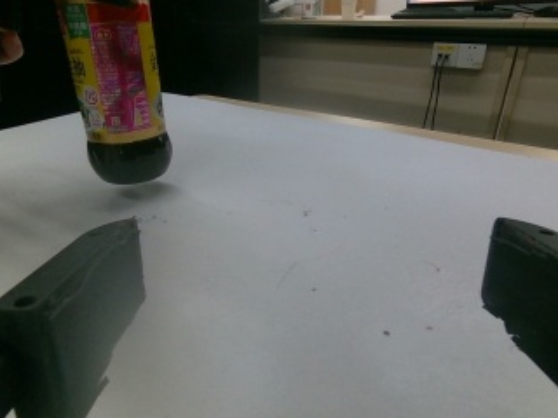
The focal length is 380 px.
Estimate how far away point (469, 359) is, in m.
0.17
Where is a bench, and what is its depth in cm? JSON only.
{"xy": [328, 216], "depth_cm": 28.7}
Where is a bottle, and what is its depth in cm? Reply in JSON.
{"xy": [122, 86], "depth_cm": 26.8}
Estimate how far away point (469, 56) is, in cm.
128.3
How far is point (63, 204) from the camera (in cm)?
31.5
